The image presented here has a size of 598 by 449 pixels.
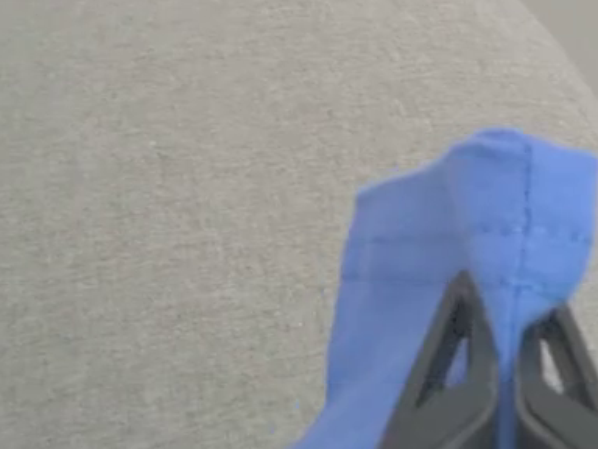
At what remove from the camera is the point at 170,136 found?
0.324m

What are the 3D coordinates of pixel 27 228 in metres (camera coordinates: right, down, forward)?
(-0.093, 0.001, 0.299)

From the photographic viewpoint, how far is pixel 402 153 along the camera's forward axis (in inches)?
12.24

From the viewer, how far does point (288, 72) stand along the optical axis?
1.142 feet

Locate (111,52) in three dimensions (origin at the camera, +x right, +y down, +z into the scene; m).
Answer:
(-0.079, -0.075, 0.362)

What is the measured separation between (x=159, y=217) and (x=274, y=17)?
12.6 centimetres

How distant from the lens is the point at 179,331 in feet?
0.878

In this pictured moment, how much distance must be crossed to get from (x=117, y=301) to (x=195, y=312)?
26 mm

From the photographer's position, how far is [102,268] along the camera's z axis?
0.286 m

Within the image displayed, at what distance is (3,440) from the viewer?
249mm

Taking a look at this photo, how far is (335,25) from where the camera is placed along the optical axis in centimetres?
36.6

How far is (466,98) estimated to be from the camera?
33.0cm

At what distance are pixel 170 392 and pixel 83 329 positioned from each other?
0.038 m

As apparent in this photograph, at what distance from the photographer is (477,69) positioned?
34.2cm

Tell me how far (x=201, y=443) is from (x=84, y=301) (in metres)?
0.067

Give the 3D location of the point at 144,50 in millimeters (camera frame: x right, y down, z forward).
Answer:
(-66, -77, 362)
